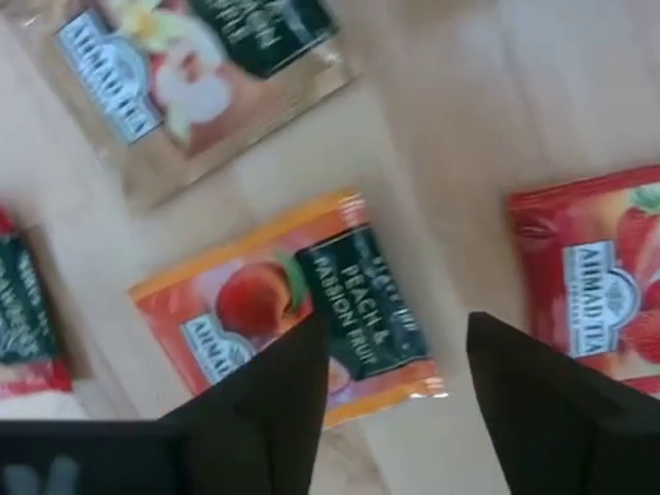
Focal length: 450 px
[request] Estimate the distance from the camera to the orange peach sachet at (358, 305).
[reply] ~126 mm
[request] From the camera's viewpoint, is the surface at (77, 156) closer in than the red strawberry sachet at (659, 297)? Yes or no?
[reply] no
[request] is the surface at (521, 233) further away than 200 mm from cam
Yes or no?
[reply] no
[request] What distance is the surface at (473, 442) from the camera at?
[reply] ~134 mm
